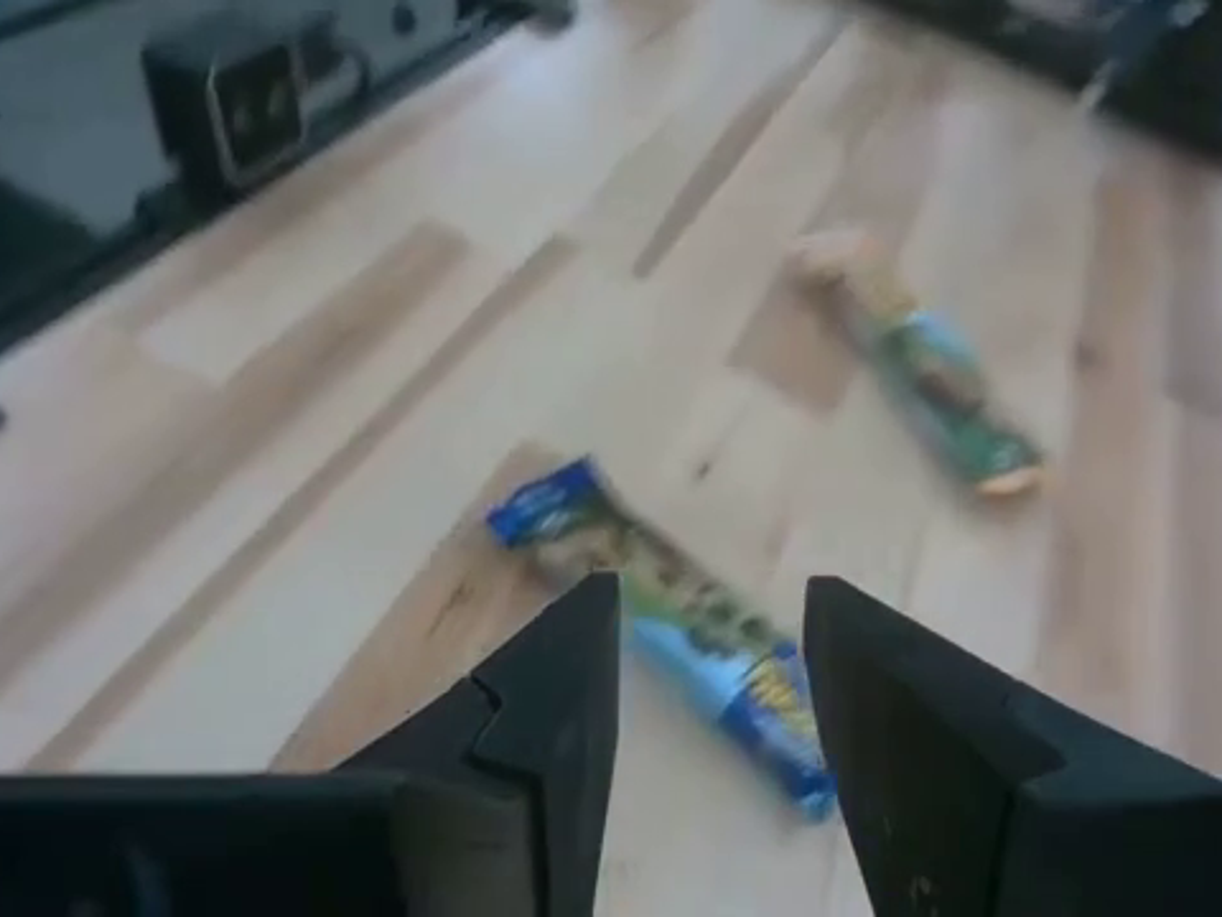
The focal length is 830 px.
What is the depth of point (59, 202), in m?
0.285
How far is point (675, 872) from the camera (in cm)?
19.9
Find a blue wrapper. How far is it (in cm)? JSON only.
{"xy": [693, 627], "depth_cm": 22.4}
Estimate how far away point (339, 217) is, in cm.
31.5
